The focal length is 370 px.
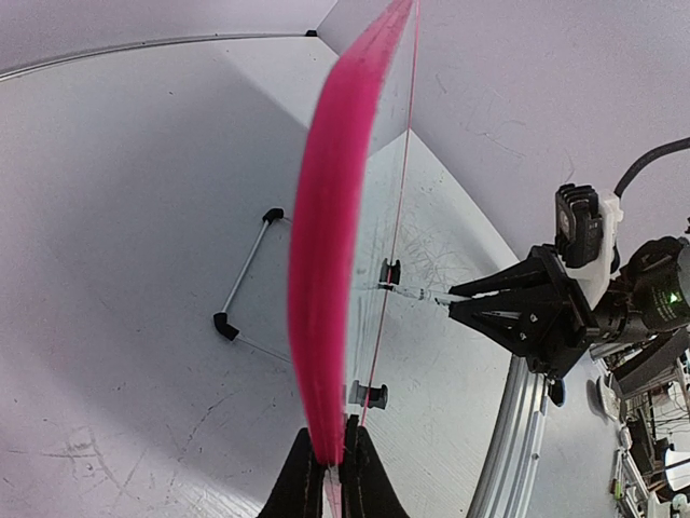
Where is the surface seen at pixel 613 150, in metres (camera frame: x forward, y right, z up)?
(0.568, 0.556, 0.204)

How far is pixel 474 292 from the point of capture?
26.7 cm

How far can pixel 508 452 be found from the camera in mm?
402

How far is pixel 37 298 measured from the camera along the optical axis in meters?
0.210

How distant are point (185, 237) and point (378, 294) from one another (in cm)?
22.4

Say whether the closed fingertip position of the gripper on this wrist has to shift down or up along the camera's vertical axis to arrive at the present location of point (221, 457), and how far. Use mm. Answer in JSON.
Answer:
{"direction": "down", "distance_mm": 102}

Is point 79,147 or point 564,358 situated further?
point 79,147

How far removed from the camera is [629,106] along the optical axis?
0.513 m

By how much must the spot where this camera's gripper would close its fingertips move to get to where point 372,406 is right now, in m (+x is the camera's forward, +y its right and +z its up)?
(0.235, 0.035, -0.095)

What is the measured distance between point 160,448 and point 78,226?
0.622 feet

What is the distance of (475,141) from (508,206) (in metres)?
0.158

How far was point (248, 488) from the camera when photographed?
23.5 cm

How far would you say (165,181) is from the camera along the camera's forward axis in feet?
1.086

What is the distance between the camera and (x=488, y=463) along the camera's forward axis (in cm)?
38.7

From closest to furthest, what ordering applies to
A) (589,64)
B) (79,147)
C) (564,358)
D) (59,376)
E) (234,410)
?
(59,376), (564,358), (234,410), (79,147), (589,64)

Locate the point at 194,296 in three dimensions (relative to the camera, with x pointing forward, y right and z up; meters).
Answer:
(0.294, -0.119, -0.037)

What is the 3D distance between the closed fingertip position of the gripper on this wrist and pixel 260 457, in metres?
0.203

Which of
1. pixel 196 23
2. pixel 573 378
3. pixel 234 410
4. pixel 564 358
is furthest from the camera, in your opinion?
pixel 573 378

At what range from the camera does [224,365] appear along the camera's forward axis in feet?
0.917

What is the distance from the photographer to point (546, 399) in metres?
0.512

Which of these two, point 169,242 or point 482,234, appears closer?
point 169,242

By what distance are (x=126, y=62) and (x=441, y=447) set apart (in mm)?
603

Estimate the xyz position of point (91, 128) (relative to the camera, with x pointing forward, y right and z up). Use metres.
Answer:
(0.303, -0.249, 0.126)

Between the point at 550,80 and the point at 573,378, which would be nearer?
the point at 550,80

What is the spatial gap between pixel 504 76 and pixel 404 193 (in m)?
0.346

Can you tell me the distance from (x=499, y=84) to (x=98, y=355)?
77.2 centimetres

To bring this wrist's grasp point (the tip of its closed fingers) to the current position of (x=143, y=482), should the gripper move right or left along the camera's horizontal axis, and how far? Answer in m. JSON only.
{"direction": "left", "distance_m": 0.133}
